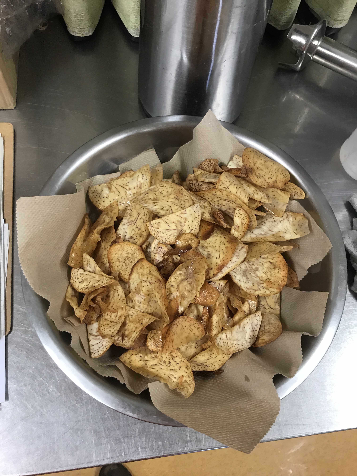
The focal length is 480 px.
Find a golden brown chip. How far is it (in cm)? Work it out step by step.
Location: (162, 368)
Edges: (124, 352), (194, 381)
Span in pixels = sqrt((194 - 124)^2 + (381 - 352)^2) = 76 px
True span: about 8.7 cm
Distance = focal length * true span / span in pixels = 480 * 8.7 / 76 = 54.9 cm
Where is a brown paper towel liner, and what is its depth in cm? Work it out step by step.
Location: (242, 368)
Edges: (28, 197), (278, 397)
Span in pixels = sqrt((278 - 28)^2 + (397 - 197)^2) = 320 px
True span: about 38.3 cm
Distance = focal length * true span / span in pixels = 480 * 38.3 / 320 = 57.5 cm
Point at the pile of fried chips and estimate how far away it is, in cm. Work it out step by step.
Location: (185, 264)
Edges: (90, 342), (290, 182)
Span in pixels = sqrt((290 - 90)^2 + (342 - 182)^2) = 256 px
True span: about 31.9 cm
Distance = focal length * true span / span in pixels = 480 * 31.9 / 256 = 59.8 cm
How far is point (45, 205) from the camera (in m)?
0.580
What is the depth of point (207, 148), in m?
0.664
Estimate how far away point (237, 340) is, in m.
0.575
